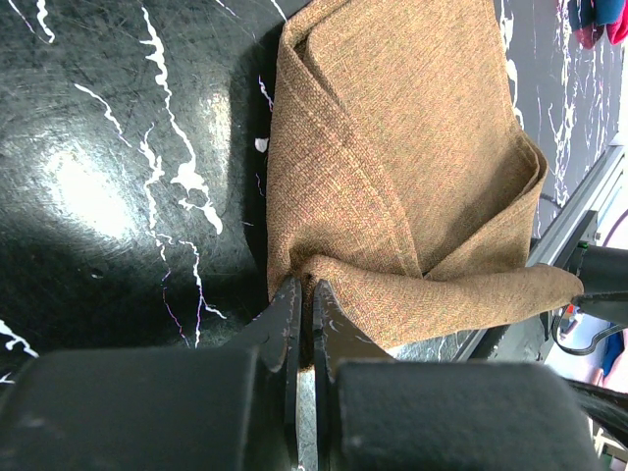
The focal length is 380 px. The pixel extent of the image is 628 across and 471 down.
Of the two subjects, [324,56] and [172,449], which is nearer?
[172,449]

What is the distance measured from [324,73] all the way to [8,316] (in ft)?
0.421

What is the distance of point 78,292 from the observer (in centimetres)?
10.6

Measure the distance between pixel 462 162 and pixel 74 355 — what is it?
242mm

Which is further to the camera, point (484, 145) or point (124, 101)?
point (484, 145)

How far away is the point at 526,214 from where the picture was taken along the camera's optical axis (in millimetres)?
256

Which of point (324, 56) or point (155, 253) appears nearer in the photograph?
point (155, 253)

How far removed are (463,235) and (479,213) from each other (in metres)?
0.026

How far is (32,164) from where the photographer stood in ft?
0.311

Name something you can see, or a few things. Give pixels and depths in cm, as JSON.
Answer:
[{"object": "folded olive-brown napkin", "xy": [392, 147], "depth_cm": 19.0}]

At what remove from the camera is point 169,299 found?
0.124 m

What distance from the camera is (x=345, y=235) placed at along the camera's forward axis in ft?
0.530

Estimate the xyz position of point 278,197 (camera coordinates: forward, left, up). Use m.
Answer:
(0.140, 0.014, 0.015)

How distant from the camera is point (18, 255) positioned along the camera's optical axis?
0.095 m

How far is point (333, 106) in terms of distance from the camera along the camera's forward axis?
0.452 feet

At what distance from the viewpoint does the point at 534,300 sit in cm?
24.6

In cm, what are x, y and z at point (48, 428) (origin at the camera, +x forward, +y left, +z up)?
(2.9, 2.1, -1.5)

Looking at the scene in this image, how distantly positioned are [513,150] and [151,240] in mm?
266
